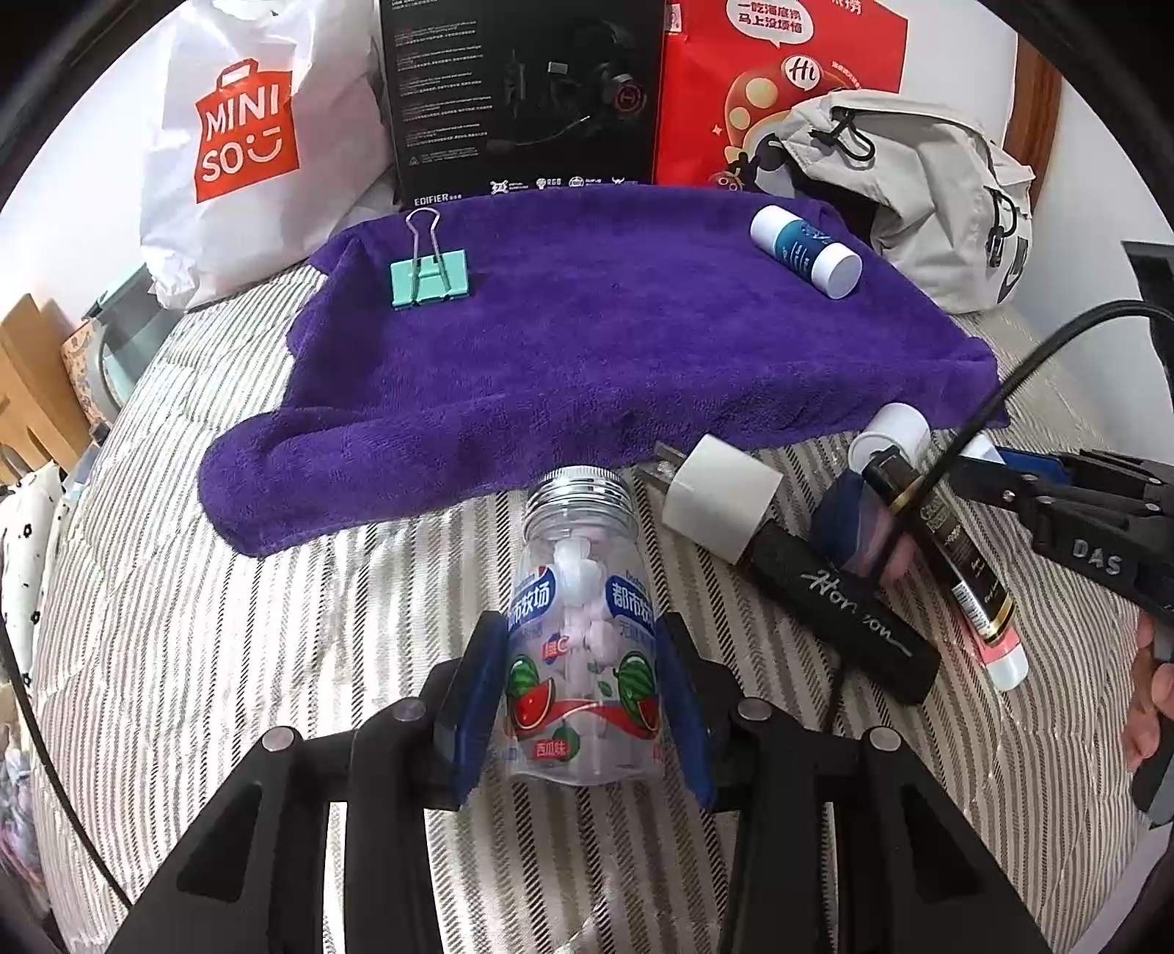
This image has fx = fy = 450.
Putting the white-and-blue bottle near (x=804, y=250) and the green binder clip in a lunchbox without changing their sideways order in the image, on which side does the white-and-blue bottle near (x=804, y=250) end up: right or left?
Right.
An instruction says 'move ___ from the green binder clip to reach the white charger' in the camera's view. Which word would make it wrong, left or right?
Left.
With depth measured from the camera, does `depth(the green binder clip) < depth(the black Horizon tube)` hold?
No.
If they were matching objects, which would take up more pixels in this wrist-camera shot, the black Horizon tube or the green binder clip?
The black Horizon tube.
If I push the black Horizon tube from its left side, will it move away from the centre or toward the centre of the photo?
Away from the centre.
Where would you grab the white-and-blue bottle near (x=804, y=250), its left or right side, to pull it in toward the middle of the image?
Left.
